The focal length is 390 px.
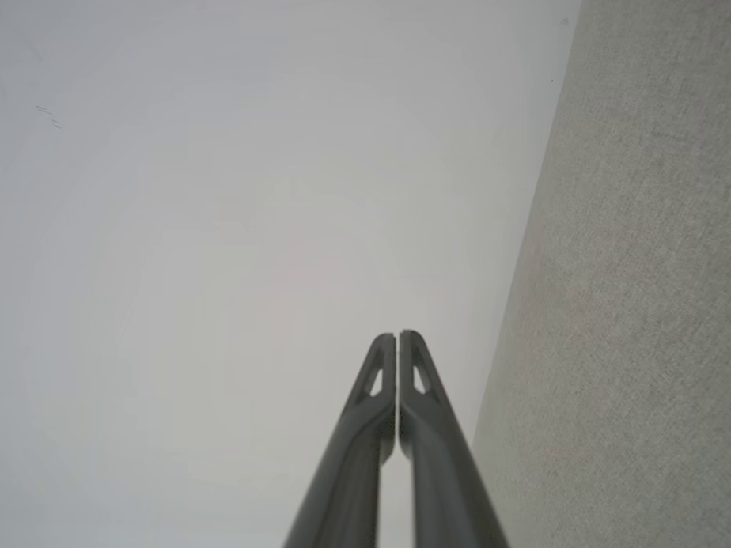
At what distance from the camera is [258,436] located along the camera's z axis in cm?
77.8

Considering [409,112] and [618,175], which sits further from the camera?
[409,112]

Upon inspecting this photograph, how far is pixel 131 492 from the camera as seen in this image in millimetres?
832

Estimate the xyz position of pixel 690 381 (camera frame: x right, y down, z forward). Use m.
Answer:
(0.144, 0.048, 0.162)

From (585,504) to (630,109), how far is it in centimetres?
24.7

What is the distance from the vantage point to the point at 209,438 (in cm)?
78.0

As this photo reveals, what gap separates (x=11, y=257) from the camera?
612 mm

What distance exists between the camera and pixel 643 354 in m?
0.193

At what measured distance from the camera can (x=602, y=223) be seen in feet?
0.791

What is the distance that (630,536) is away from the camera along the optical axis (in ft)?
0.643

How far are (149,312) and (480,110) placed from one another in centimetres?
59.4

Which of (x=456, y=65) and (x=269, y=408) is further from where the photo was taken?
(x=269, y=408)

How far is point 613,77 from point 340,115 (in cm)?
35.8

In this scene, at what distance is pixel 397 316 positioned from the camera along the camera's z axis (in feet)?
2.167

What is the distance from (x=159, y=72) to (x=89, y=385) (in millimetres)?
550

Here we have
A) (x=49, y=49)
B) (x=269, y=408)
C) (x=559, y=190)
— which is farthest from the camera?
(x=269, y=408)

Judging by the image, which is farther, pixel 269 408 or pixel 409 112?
pixel 269 408

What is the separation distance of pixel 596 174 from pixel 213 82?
46.6 centimetres

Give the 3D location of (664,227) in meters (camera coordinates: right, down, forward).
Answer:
(0.148, -0.023, 0.183)

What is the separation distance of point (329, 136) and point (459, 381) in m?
0.483

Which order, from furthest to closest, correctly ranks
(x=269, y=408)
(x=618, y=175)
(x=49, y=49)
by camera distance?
(x=269, y=408) → (x=49, y=49) → (x=618, y=175)

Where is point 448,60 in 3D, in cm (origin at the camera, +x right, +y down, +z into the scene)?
(10.7, -27.5, 49.8)

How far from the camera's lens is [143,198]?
0.574 metres
